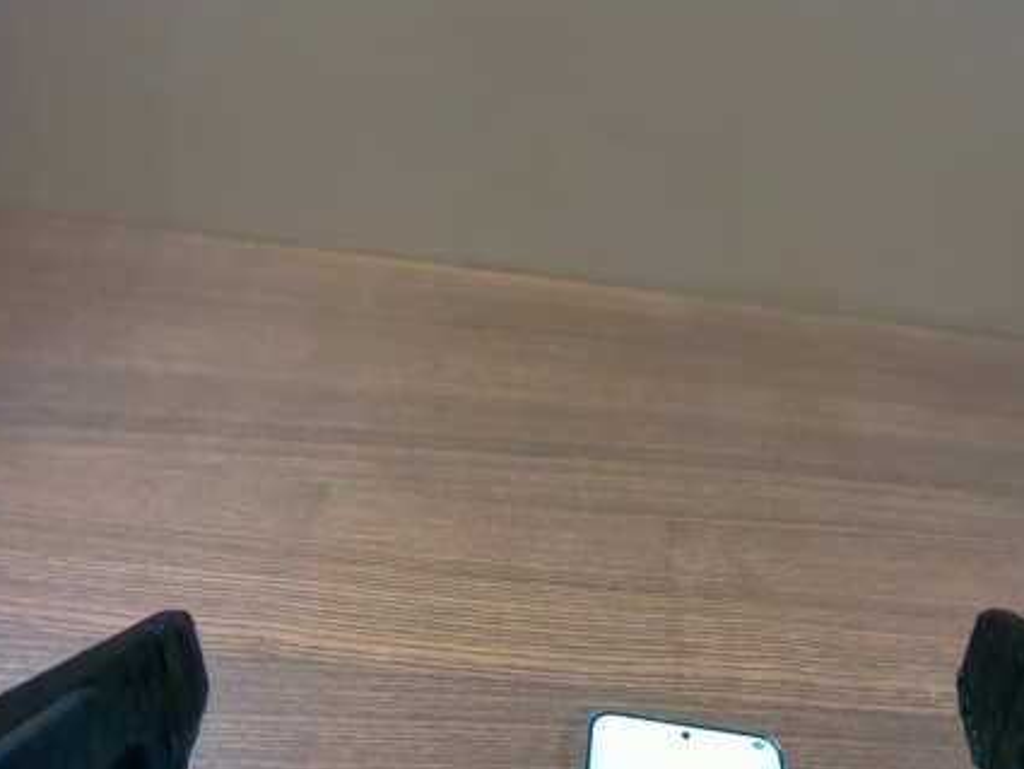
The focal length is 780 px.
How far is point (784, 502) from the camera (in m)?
0.414
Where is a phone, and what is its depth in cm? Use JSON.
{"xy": [666, 762], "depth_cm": 26.4}
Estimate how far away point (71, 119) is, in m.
0.560
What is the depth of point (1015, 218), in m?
0.613
